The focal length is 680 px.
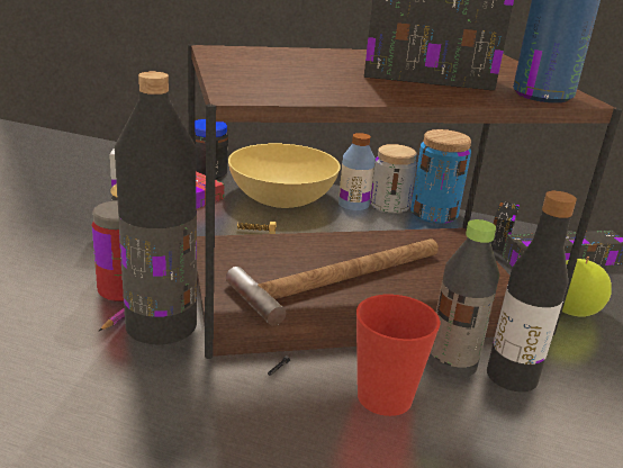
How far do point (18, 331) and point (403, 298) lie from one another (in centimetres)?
46.0

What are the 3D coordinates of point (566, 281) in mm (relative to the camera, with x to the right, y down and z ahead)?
(271, 51, 728)

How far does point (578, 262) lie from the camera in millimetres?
920

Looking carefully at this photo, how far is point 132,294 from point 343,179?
51.3 cm

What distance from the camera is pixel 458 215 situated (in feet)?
3.901

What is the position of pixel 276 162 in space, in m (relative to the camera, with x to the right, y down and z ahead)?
(-0.067, -0.135, 1.280)

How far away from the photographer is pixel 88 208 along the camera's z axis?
1122mm

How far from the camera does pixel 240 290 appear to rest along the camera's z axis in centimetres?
86.8

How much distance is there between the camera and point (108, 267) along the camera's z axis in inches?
33.47

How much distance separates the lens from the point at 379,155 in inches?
46.08

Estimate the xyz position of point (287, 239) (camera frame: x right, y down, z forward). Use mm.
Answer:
(-37, 8, 1042)

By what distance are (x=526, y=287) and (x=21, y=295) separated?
626 millimetres

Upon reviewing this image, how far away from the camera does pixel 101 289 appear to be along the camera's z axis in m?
0.872

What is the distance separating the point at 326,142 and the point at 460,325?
88.2 cm

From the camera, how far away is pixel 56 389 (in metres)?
0.717

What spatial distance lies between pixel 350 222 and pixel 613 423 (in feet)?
1.767

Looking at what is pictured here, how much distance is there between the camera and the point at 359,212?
119.4 cm

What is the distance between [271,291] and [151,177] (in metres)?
0.236
